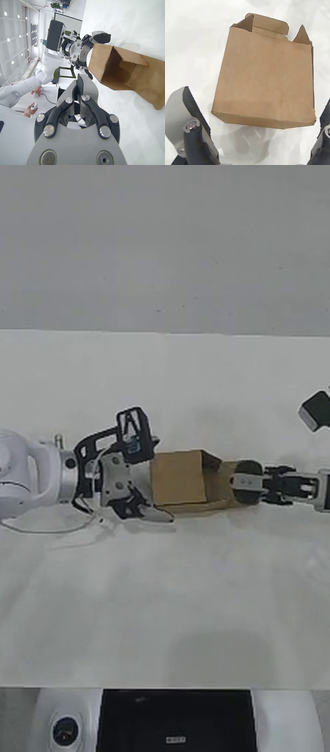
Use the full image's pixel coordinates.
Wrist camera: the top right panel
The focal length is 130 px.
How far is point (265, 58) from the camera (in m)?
0.111
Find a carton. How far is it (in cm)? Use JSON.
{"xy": [266, 81], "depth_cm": 10.3}
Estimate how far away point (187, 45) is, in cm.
18.9
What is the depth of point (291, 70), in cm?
11.2
